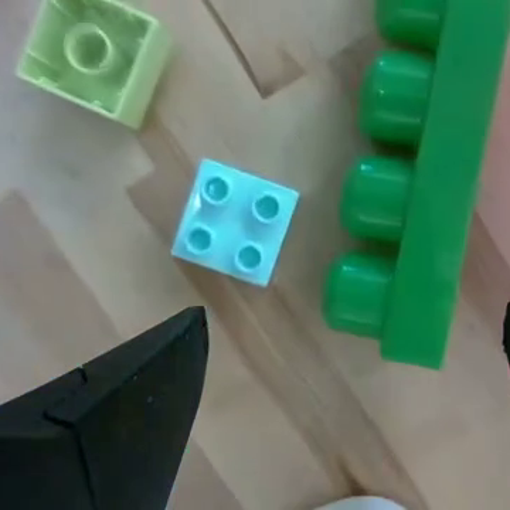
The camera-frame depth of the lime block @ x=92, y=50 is 0.14 m.
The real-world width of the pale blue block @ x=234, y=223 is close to 0.03 m.
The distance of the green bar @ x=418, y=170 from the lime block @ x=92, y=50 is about 0.10 m.
